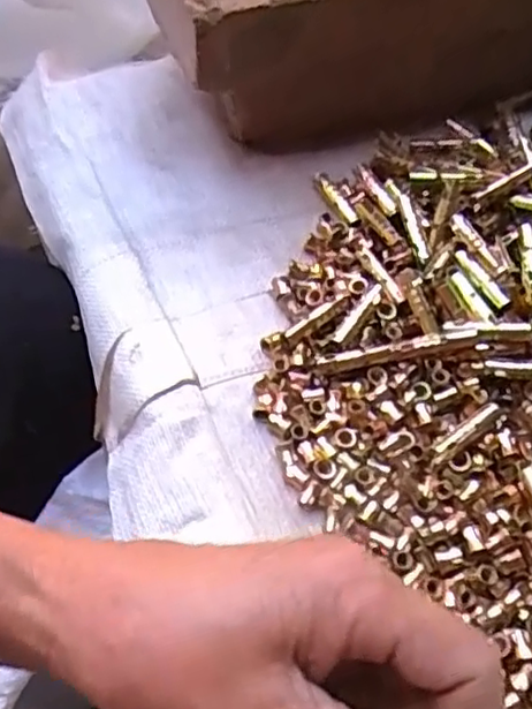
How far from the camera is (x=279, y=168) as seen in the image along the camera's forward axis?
44.4cm

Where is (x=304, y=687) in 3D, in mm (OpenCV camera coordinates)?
(10, 87, 196)

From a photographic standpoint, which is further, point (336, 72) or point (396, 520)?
point (336, 72)

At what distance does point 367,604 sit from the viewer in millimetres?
199

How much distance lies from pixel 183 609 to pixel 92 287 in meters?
0.222

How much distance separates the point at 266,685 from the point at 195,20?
11.84 inches

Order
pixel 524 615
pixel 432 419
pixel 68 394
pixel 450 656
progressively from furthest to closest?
pixel 68 394, pixel 432 419, pixel 524 615, pixel 450 656

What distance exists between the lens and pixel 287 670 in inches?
7.69

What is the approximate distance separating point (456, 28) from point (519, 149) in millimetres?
78

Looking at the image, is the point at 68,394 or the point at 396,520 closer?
the point at 396,520

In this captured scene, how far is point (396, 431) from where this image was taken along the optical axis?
342 mm

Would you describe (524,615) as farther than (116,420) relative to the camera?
No

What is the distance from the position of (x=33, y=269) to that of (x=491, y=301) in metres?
0.237

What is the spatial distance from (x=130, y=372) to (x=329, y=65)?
0.652 ft

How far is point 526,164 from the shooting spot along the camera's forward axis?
0.420m

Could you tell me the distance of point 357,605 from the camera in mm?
198

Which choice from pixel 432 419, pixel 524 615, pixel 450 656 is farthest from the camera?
pixel 432 419

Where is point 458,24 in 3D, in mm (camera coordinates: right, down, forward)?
(107, -184, 416)

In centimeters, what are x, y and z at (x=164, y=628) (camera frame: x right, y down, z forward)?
(-2.7, 7.2, 19.4)

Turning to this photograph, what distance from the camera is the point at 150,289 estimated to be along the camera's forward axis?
0.376 meters

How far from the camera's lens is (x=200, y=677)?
7.51 inches

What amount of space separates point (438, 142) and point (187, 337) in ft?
0.675

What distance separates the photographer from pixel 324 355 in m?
0.356
